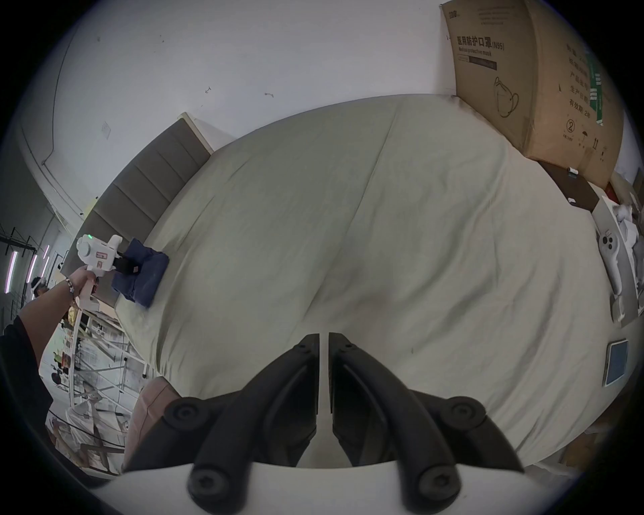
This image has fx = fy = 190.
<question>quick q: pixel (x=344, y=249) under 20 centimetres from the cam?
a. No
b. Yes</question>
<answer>a</answer>
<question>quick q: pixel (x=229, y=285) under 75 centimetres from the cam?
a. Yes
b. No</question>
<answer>a</answer>
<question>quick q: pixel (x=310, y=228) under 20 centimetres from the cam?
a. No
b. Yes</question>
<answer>a</answer>
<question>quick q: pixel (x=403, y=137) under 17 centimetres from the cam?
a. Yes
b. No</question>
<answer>b</answer>
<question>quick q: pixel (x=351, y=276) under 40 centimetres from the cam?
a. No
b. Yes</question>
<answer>b</answer>
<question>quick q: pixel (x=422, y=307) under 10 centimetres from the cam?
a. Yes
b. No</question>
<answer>b</answer>
